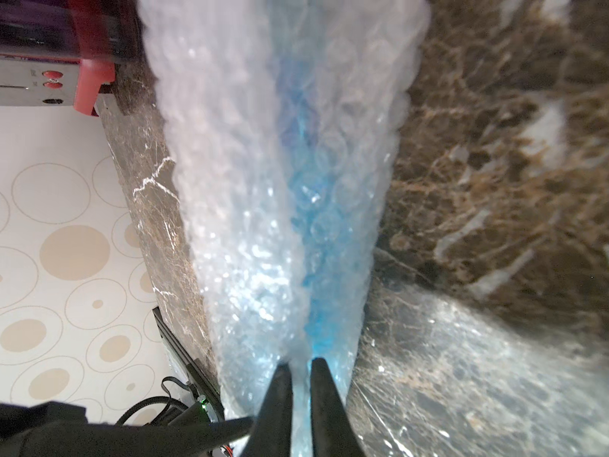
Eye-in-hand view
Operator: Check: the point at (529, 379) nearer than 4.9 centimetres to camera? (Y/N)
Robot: N
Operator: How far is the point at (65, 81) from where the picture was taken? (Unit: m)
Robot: Approximately 0.276 metres
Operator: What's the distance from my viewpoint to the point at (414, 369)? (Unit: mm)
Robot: Approximately 119 millimetres
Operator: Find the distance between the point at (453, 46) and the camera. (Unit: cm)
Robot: Approximately 7.6 centimetres
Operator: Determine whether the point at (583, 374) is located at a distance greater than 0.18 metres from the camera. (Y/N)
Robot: N
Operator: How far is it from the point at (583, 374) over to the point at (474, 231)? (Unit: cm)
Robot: Approximately 4.8 centimetres
